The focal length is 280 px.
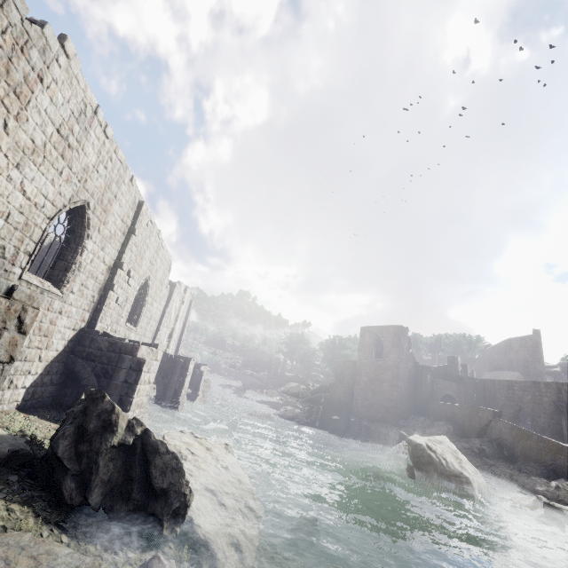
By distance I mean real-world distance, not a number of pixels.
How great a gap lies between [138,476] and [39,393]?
6.11m

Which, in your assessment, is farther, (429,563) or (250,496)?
(429,563)

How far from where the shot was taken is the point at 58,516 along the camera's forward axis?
5.75 m

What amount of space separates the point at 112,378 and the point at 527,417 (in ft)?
156

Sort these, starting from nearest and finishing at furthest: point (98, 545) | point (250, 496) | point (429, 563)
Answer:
point (98, 545), point (250, 496), point (429, 563)

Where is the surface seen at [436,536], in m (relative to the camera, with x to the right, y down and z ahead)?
(6.85, 11.37, 12.79)

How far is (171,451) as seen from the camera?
7.02 metres

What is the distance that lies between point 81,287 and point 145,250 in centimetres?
570

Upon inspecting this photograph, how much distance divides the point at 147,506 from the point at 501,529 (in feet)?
58.5

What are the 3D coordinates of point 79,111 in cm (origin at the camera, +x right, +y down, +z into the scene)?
(-626, -528, 869)

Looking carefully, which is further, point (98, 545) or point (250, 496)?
point (250, 496)

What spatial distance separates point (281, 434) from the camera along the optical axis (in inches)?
1021

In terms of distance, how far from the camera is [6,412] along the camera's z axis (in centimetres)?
850

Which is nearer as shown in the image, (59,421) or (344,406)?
(59,421)

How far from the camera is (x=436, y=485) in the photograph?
1566cm

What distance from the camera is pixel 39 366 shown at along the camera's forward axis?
9680 mm

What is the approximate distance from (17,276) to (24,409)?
15.1 feet

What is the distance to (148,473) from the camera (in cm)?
668

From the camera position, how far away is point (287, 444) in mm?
22969

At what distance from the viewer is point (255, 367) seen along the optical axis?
76188mm

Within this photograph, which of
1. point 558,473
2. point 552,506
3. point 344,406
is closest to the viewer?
point 552,506

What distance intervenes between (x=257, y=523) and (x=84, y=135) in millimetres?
13344

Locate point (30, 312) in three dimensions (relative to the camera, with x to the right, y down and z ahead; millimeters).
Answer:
(-4534, 516, 5082)
